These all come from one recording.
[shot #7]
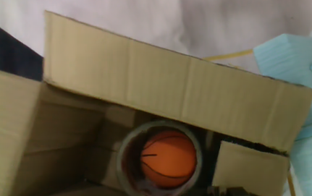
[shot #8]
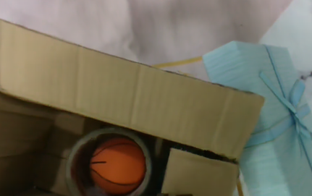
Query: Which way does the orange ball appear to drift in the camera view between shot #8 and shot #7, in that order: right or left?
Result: right
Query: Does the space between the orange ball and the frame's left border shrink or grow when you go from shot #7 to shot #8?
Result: shrink
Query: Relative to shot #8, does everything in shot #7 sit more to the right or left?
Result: right
